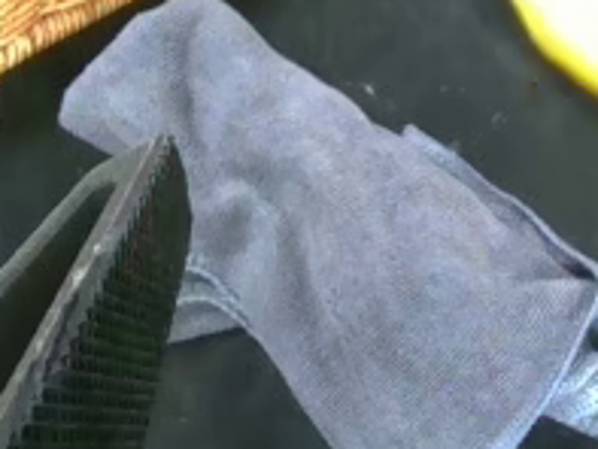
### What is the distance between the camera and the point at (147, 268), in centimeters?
Roughly 11.3 centimeters.

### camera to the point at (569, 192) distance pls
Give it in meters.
Somewhere near 0.333 meters.

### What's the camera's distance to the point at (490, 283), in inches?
Maybe 10.5 inches.

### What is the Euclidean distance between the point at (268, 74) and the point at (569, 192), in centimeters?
approx 11.3 centimeters

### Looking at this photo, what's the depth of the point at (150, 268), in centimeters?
I'd estimate 11.5 centimeters.

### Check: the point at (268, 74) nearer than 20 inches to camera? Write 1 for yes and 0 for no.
1

